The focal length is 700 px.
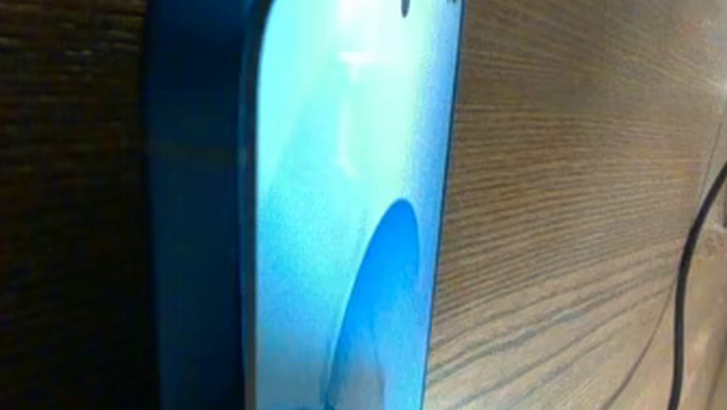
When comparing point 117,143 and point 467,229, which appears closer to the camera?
point 117,143

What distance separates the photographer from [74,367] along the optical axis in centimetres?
7.4

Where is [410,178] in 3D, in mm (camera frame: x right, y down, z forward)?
(6, -4, 97)

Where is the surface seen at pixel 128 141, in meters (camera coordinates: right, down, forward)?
(-0.025, -0.007, 0.073)

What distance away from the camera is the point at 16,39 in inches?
2.41

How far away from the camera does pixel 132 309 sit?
7.9cm

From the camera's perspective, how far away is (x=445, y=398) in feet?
0.522

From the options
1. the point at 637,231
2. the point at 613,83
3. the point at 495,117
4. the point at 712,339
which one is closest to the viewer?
the point at 495,117

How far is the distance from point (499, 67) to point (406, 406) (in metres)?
0.069

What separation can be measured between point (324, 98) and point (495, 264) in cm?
10.6

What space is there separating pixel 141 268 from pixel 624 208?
21.0 cm

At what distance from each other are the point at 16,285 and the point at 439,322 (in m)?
0.096

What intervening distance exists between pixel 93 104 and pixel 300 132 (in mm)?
22

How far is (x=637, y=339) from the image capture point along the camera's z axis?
0.331 metres

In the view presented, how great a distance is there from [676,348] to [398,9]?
1.372 feet

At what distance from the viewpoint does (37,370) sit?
0.229ft

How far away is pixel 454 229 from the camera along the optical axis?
14.2cm

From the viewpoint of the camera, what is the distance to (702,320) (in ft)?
1.723

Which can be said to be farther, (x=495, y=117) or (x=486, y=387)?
(x=486, y=387)

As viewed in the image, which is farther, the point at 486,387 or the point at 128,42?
the point at 486,387

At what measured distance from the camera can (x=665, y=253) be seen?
333 millimetres

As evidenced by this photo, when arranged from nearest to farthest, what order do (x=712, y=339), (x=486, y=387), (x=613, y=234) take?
(x=486, y=387)
(x=613, y=234)
(x=712, y=339)

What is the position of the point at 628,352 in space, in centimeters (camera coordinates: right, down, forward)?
(12.1, 6.8, 32.4)
